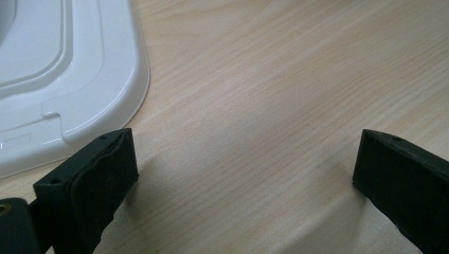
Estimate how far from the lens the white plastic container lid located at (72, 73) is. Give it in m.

0.11

